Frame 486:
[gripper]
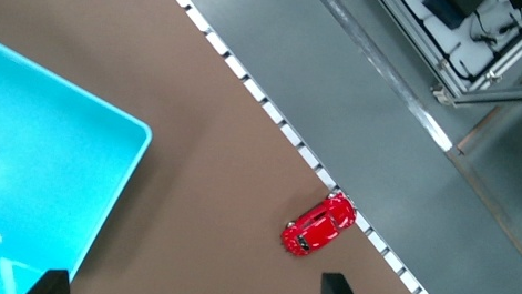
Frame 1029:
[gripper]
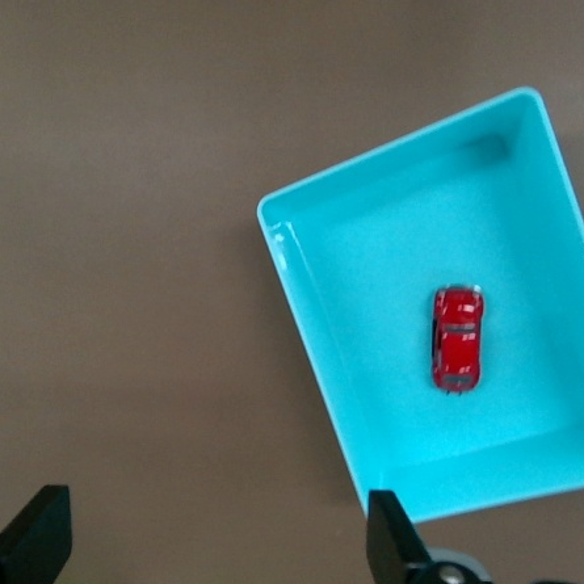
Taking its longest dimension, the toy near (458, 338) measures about 10.4 centimeters.
